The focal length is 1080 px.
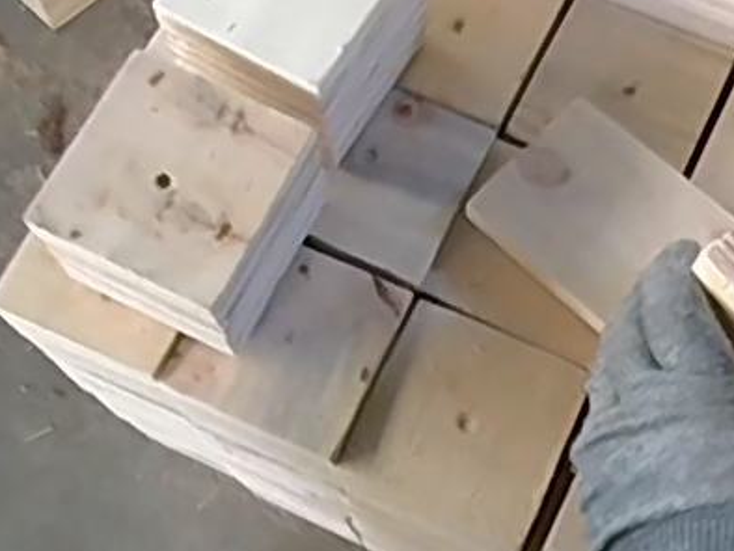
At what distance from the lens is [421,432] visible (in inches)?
19.59

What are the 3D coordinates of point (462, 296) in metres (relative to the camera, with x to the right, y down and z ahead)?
(0.046, 0.010, 0.518)

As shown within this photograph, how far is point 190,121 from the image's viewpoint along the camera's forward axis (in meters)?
0.463

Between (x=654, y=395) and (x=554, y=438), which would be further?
(x=554, y=438)

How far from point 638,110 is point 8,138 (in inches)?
23.20

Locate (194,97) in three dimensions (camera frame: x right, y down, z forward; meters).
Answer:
(-0.075, -0.078, 0.470)

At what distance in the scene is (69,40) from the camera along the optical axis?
0.952 m

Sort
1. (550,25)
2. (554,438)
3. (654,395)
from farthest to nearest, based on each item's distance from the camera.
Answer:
(550,25), (554,438), (654,395)

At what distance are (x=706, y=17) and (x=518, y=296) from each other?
175mm

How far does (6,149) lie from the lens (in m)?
0.927

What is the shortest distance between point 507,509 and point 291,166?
0.590 feet

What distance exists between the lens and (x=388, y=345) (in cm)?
50.9

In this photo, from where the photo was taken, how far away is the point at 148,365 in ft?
1.676

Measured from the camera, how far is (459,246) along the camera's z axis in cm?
52.5

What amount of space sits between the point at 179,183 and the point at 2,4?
609 mm

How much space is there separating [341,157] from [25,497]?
0.444 m

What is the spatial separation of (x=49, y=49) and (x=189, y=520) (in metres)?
0.434

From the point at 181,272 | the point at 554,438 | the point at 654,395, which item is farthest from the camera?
the point at 554,438

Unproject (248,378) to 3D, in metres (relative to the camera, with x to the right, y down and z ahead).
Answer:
(-0.055, 0.048, 0.504)

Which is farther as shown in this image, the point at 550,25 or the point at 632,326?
the point at 550,25

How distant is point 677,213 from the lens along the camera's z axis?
0.508 meters

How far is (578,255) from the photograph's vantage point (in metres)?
0.503
